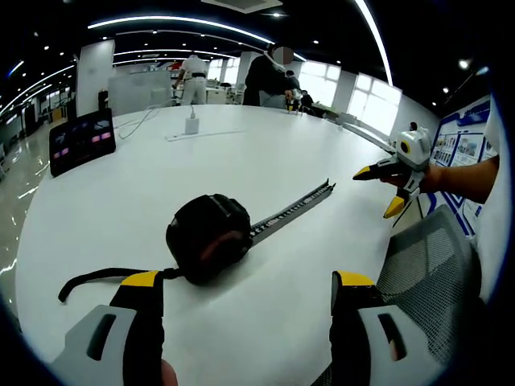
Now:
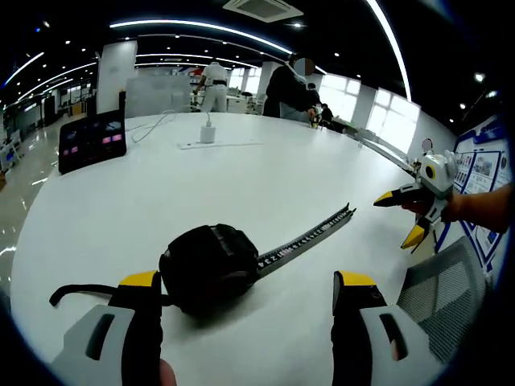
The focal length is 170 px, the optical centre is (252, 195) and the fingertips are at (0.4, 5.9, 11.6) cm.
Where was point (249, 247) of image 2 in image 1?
[243, 211]
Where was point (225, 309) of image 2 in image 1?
[225, 274]
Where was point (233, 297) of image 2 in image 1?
[231, 263]
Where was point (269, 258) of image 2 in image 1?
[259, 227]
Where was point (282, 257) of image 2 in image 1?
[271, 226]
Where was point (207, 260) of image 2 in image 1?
[209, 221]
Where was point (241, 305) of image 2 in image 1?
[238, 271]
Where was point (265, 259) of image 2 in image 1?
[255, 228]
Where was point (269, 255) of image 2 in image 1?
[258, 225]
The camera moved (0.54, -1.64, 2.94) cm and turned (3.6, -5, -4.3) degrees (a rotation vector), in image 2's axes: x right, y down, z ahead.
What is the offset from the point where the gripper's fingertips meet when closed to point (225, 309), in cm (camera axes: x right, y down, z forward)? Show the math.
In image 1: (225, 274)
Lens distortion: too large to triangulate
Depth by eye ~ 14.5 cm
Right of the camera ~ -2.8 cm
Down from the camera ~ 11.6 cm
Offset = (right, down, depth) - fingertips = (-2.8, 11.6, 14.5) - (0.4, 5.9, 11.6) = (-3.2, 5.7, 2.9) cm
Would the fingertips close on that exact spot? no
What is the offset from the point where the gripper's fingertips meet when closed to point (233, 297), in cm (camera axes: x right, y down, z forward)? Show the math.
In image 1: (231, 263)
Lens distortion: too large to triangulate
Depth by eye ~ 15.2 cm
Right of the camera ~ -2.0 cm
Down from the camera ~ 10.4 cm
Offset = (right, down, depth) - fingertips = (-2.0, 10.4, 15.2) - (0.4, 5.9, 11.6) = (-2.4, 4.5, 3.6) cm
Would the fingertips close on that exact spot? no
